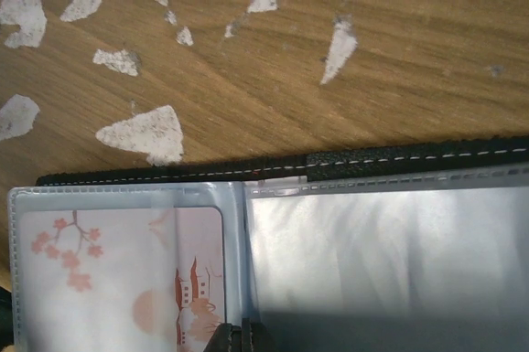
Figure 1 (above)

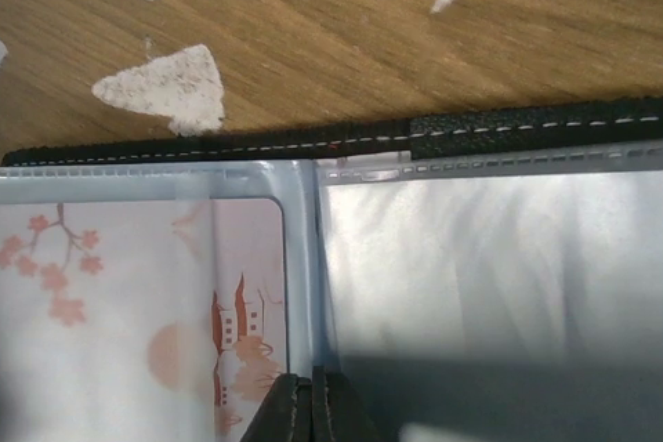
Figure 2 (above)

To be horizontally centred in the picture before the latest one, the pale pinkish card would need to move right.
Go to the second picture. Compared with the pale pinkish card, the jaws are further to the right in the image.
